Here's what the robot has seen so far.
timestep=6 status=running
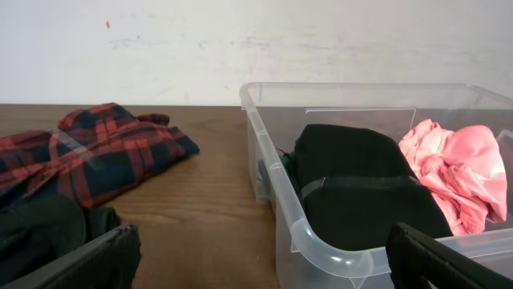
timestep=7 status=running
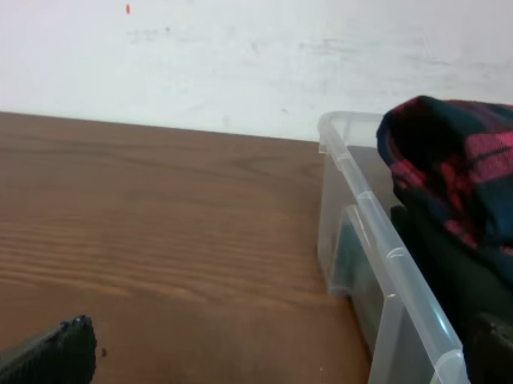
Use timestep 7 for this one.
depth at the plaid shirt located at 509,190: 19.0cm
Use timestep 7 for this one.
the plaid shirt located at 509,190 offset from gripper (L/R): right by 11.7cm
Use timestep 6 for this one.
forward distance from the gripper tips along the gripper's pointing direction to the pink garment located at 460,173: 18.0cm
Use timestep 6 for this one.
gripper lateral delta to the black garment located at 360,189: right by 10.0cm
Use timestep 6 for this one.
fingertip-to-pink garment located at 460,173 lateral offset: right by 23.2cm
